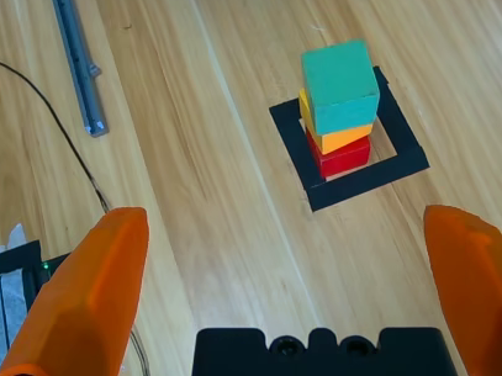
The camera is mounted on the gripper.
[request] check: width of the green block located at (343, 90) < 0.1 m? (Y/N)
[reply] Y
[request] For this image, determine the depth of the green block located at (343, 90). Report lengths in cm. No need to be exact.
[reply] 29
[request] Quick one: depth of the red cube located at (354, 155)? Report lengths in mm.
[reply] 376
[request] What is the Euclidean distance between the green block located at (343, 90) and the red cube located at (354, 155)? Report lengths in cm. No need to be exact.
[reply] 9
